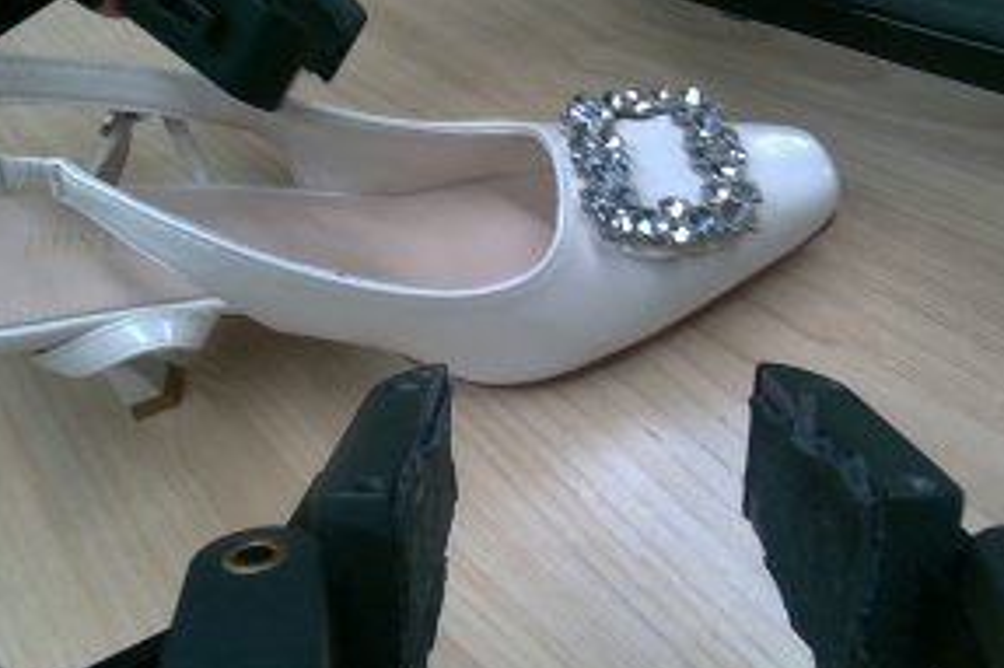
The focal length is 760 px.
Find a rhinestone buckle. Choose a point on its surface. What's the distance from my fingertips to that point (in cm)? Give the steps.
Where the fingertips would meet: pixel (600, 428), depth: about 11.2 cm
Rhinestone buckle: pixel (673, 229), depth: about 17.2 cm
Forward = object depth - fingertip depth = 17.2 - 11.2 = 6.0 cm
Right of the fingertips: about 2.1 cm
Down from the fingertips: about -4.2 cm
Distance = sqrt(forward^2 + right^2 + down^2) = sqrt(6.0^2 + 2.1^2 + (-4.2)^2) = 7.6 cm
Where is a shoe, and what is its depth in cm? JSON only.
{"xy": [495, 250], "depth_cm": 20.8}
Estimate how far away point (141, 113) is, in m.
0.202
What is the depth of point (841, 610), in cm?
7.7
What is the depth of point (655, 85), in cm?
26.1
